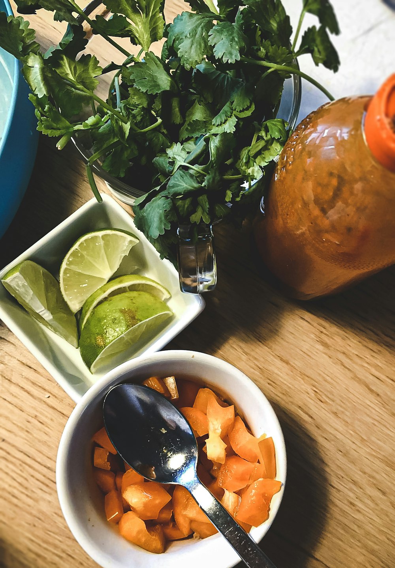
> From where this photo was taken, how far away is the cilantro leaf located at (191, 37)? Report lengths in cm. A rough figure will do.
Approximately 30 centimetres.
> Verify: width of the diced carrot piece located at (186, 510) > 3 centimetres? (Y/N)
N.
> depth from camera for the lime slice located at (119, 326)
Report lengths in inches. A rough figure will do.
Approximately 14 inches.
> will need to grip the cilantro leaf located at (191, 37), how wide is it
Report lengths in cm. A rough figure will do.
Approximately 2 centimetres.
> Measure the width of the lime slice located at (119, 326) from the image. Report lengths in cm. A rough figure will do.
Approximately 3 centimetres.
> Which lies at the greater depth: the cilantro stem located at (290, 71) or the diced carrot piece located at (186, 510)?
The diced carrot piece.
